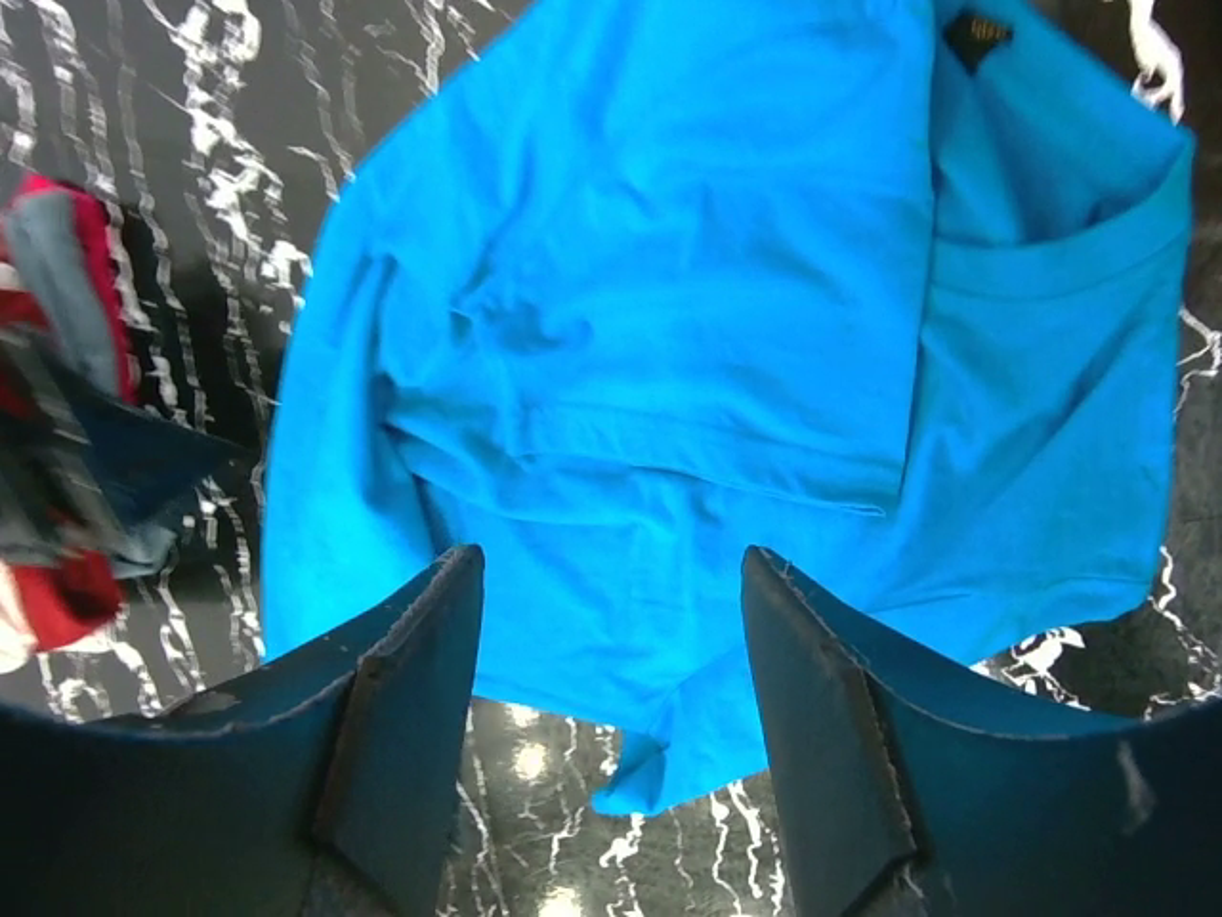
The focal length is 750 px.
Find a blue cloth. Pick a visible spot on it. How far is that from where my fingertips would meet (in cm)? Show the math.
Where the fingertips would meet: at (609, 564), depth ≈ 14.9 cm
Blue cloth: at (638, 323), depth ≈ 29.4 cm
Forward = object depth - fingertip depth = 29.4 - 14.9 = 14.5 cm
Right of the fingertips ≈ 1.0 cm
Down from the fingertips ≈ -7.5 cm
Straight-line distance = √(forward² + right² + down²) = √(14.5² + 1.0² + (-7.5)²) = 16.4 cm
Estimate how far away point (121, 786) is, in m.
0.05
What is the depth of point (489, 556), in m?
0.35
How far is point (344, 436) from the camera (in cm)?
33.5
